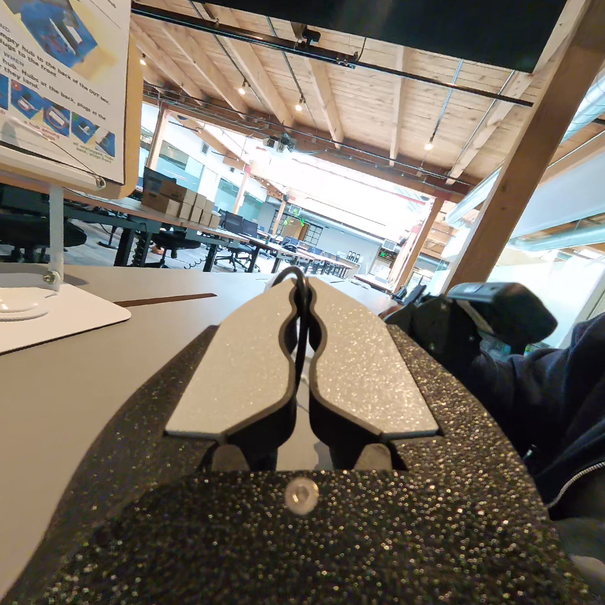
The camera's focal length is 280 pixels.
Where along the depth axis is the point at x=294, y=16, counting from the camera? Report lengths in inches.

78.0 in

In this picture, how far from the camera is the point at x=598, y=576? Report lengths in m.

0.228 m

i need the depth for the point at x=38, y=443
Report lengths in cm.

18.8 cm

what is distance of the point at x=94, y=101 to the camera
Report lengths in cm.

37.2 cm

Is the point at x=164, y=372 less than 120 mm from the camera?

yep

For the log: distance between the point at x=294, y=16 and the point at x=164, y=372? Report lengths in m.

2.758 m

